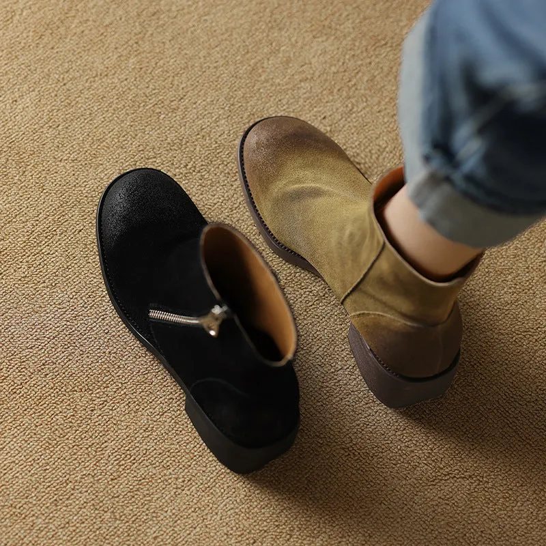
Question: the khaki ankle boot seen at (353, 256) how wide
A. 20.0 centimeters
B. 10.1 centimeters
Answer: B. 10.1 centimeters

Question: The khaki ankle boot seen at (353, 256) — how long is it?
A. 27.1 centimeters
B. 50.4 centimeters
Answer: A. 27.1 centimeters

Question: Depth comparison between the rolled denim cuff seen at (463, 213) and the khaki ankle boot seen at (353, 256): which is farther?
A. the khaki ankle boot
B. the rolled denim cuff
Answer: A. the khaki ankle boot

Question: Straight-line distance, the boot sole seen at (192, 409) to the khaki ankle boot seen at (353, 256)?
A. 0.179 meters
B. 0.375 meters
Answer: A. 0.179 meters

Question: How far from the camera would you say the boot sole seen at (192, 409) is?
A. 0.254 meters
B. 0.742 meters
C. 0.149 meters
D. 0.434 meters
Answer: B. 0.742 meters

